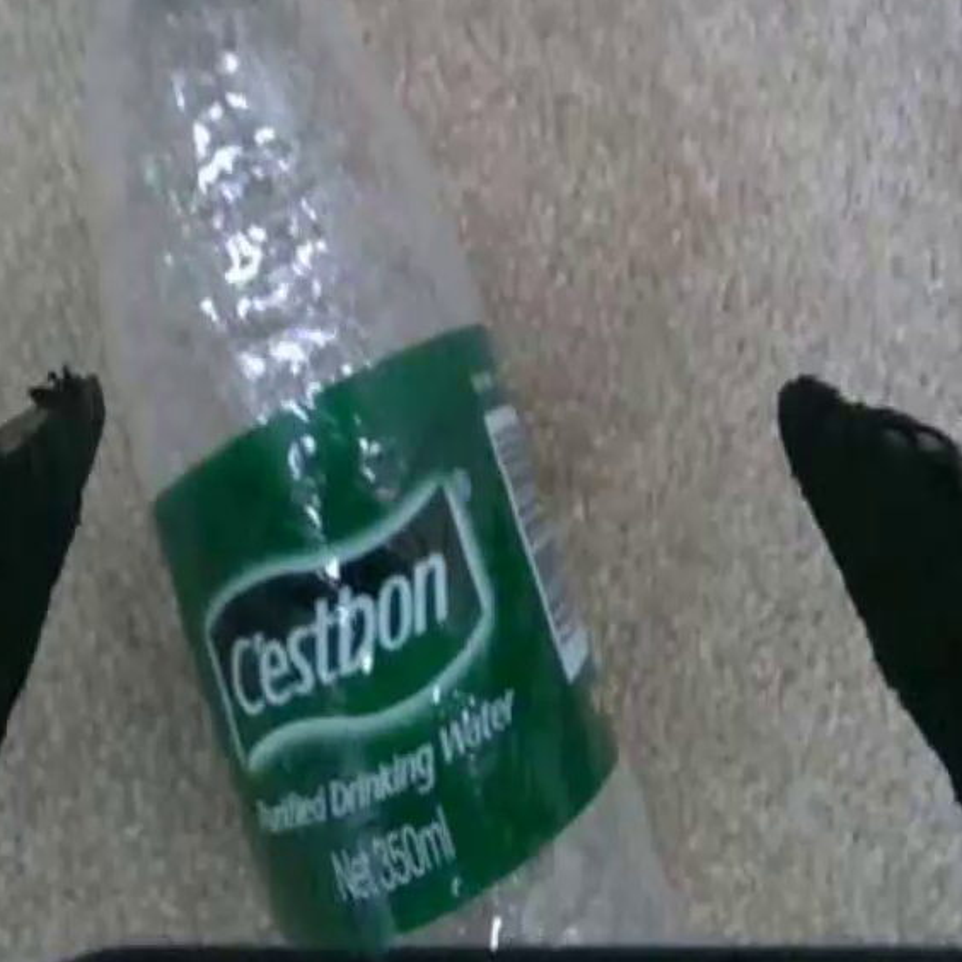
the green label how wide
Give it in centimeters. A rough figure will do. Just the number.
=> 6
distance from camera to the green label in centimeters? A rough figure will do. Just the number.
=> 12
